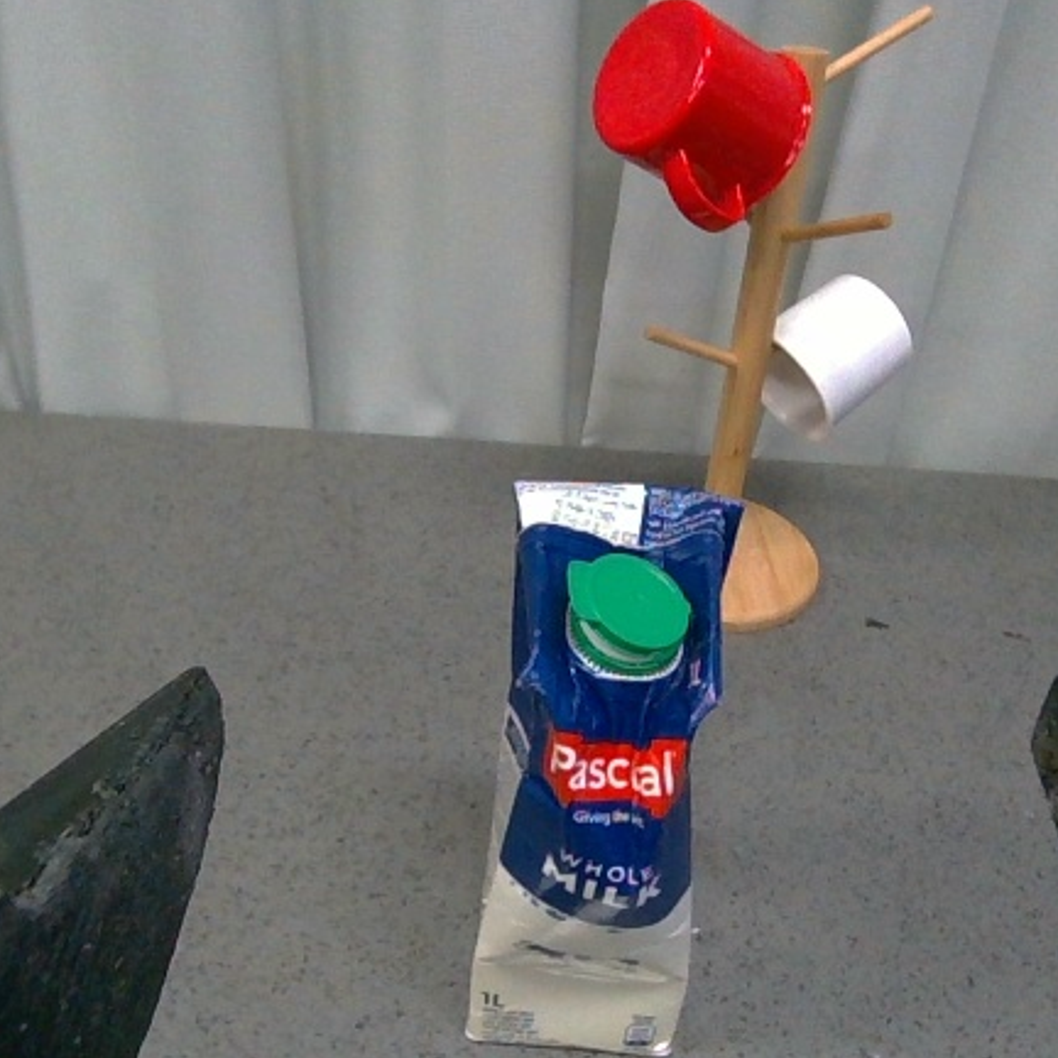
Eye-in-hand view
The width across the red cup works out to nine centimetres.
